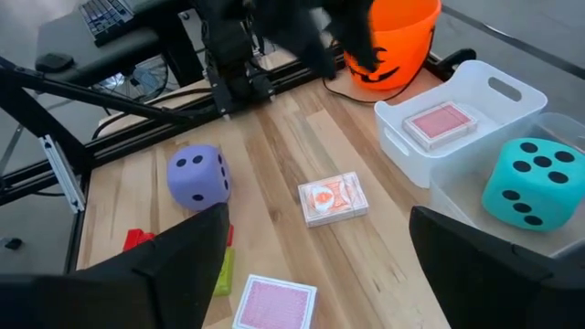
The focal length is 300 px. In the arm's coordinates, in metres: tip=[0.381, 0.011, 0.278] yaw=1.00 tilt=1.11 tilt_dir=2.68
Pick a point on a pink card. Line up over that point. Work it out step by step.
Pink card: at (441, 122)
Going straight down, the gripper lands: below the picture
Gap right in the picture ≈ 0.180 m
Gap up in the picture ≈ 0.317 m
Picture right, in the arm's axes = (cos(yaw), sin(yaw)) = (cos(1.00), sin(1.00)) = (0.540, 0.841)
Picture up, in the arm's axes = (-sin(yaw), cos(yaw)) = (-0.841, 0.540)
Move = gap right × picture right + gap up × picture up = 0.180 × (0.540, 0.841) + 0.317 × (-0.841, 0.540) = (-0.169, 0.323) m
Goal = tip + move = (0.381, 0.011) + (-0.169, 0.323) = (0.212, 0.334) m
Length of the move = √((-0.169)² + 0.323²) = 0.365 m
Lined up before the move (within 0.02 m)? 0.365 ≥ 0.02, so no
